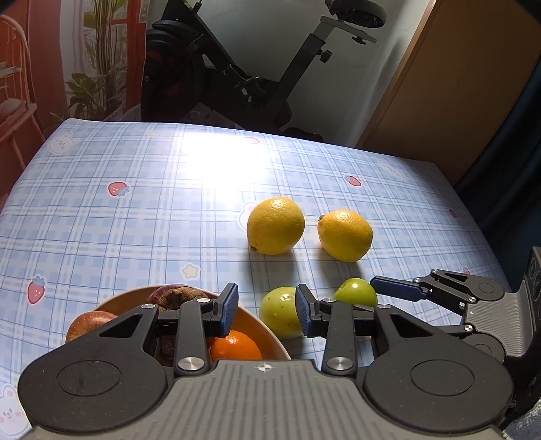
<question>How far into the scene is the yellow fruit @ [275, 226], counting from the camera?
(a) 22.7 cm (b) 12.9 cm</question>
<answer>a</answer>
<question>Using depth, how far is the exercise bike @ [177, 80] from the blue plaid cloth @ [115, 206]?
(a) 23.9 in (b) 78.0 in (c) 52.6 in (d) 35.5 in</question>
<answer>d</answer>
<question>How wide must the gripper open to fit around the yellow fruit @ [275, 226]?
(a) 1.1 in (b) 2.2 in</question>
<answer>b</answer>
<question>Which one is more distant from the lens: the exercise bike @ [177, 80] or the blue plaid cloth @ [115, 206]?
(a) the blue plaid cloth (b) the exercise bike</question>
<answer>b</answer>
